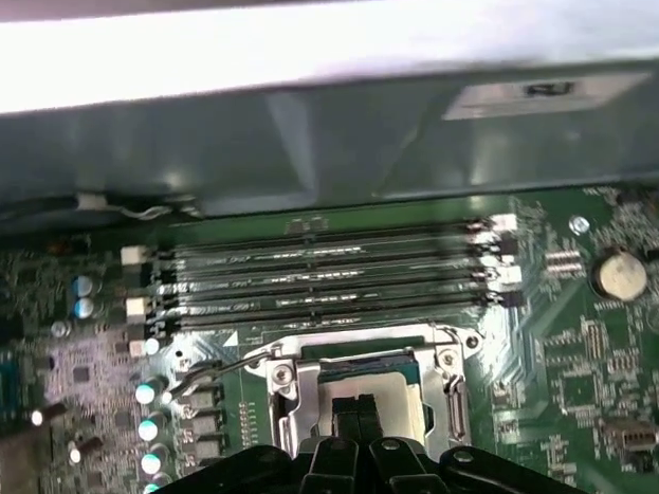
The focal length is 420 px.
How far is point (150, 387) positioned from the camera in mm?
171

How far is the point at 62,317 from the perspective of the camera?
180 mm

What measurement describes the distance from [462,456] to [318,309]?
87mm

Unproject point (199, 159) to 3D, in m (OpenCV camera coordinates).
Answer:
(-0.032, -0.022, 0.103)

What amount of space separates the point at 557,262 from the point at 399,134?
129mm

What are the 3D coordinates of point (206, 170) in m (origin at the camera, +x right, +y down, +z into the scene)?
(-0.033, -0.021, 0.114)

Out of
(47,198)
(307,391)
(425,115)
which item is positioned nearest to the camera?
(425,115)

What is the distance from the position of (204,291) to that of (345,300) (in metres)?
0.060

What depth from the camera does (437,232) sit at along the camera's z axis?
180 millimetres

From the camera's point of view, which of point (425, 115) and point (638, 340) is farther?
point (638, 340)

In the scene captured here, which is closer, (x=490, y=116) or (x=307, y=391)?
(x=490, y=116)

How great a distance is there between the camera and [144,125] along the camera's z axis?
0.256 feet

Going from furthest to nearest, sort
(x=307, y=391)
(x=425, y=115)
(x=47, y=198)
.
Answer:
(x=307, y=391) → (x=47, y=198) → (x=425, y=115)

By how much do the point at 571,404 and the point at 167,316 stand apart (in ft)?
0.584

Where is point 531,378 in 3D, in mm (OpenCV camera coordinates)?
(88, 57, 181)

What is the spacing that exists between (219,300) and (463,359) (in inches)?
4.25

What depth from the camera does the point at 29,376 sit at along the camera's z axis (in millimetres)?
179

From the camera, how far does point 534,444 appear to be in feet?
0.590

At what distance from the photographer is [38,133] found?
0.259 feet

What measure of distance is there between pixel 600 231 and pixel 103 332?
0.222 m

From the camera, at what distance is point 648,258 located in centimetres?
18.2

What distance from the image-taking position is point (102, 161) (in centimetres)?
10.0

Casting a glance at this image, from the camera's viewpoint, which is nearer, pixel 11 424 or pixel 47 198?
pixel 47 198
